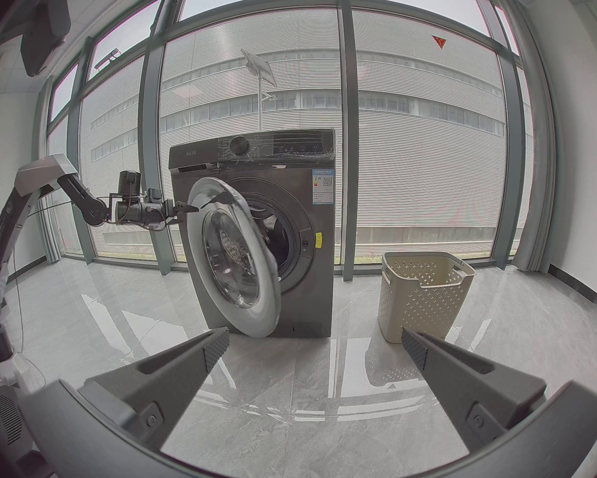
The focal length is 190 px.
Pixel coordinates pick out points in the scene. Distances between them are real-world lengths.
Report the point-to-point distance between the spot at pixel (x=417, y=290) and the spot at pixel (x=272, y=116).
49.2 in.
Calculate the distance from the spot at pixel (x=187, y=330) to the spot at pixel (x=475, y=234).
84.6 in.
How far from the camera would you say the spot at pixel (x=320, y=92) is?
39.0 in.
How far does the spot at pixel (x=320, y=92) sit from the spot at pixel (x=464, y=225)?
57.7 in.
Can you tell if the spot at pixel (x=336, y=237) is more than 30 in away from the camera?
Yes.
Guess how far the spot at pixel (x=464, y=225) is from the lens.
45.6 in.
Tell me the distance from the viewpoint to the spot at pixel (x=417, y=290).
23.1 in.
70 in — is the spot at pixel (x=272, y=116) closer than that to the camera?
Yes.
